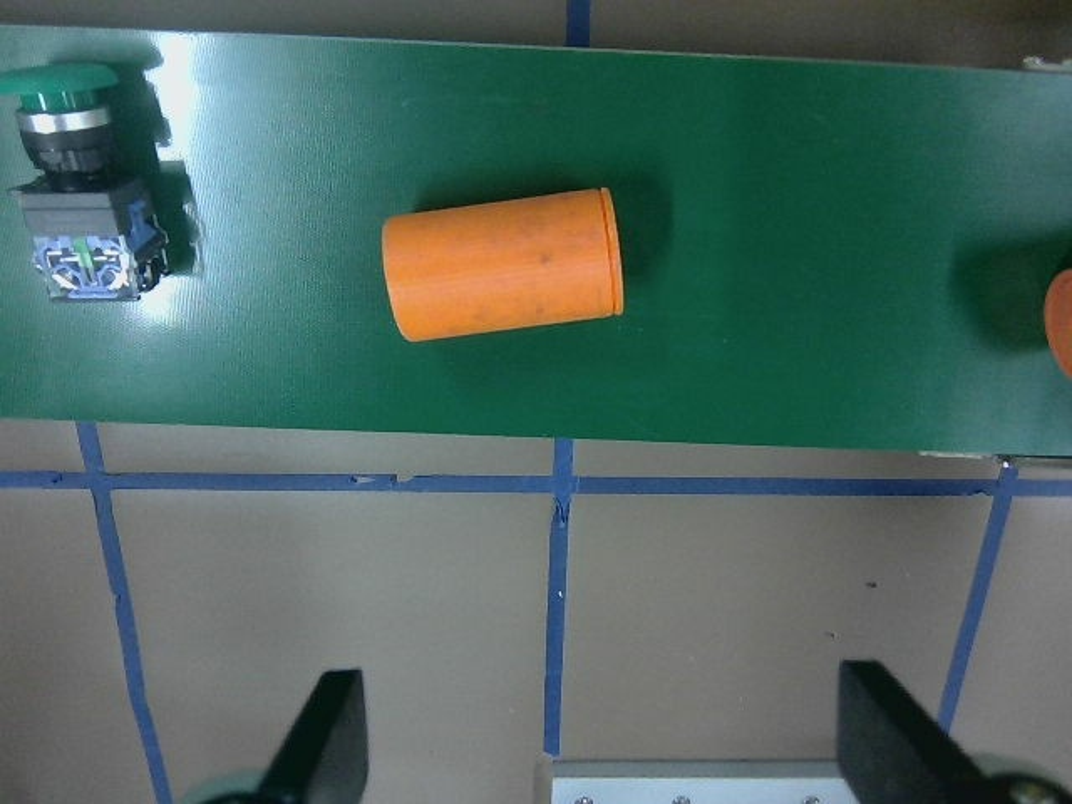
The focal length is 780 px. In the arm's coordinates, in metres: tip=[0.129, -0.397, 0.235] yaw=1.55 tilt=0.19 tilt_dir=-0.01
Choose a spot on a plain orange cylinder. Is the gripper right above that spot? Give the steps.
Plain orange cylinder: at (520, 263)
Where the gripper would land: (566, 421)
Gap right in the image: about -0.016 m
Gap up in the image: about 0.070 m
Image right, in the arm's axes = (cos(yaw), sin(yaw)) = (cos(1.55), sin(1.55)) = (0.021, 1.000)
Image up, in the arm's axes = (-sin(yaw), cos(yaw)) = (-1.000, 0.021)
Move = gap right * image right + gap up * image up = -0.016 * (0.021, 1.000) + 0.070 * (-1.000, 0.021) = (-0.070, -0.015) m
Goal = tip + move = (0.129, -0.397) + (-0.070, -0.015) = (0.059, -0.412) m
Length of the move = sqrt((-0.070)^2 + (-0.015)^2) = 0.072 m
Lined up (within 0.02 m)? 0.072 >= 0.02, so no
